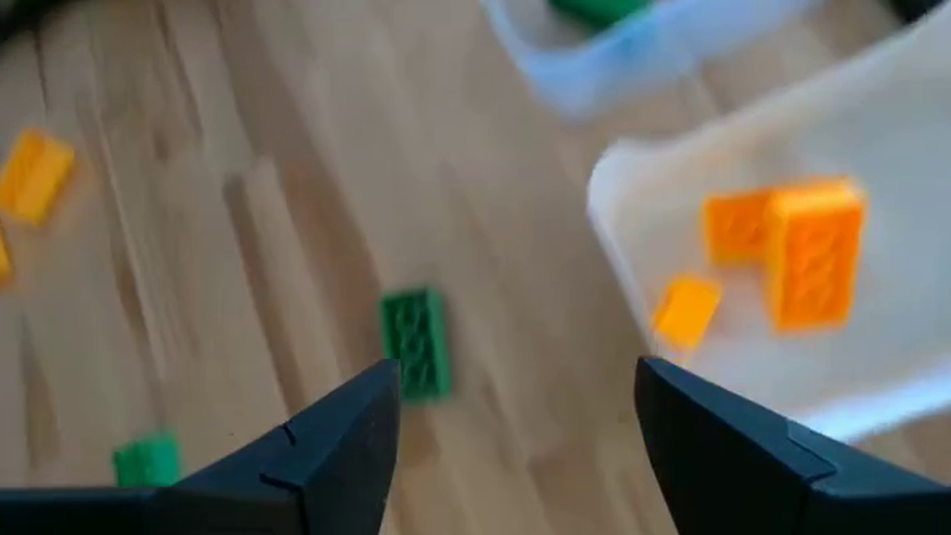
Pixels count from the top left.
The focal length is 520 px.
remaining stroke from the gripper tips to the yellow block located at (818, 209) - 11.9 centimeters.
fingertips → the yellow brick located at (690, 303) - 16.7 centimeters.
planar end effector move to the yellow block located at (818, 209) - Right by 13.4 centimeters, up by 1.1 centimeters.
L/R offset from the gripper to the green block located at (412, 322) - Left by 4.7 centimeters.
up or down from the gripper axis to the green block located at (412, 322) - Down.
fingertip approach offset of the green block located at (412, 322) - 17.7 centimeters.
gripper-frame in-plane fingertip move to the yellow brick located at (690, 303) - Right by 9.2 centimeters, down by 3.8 centimeters.
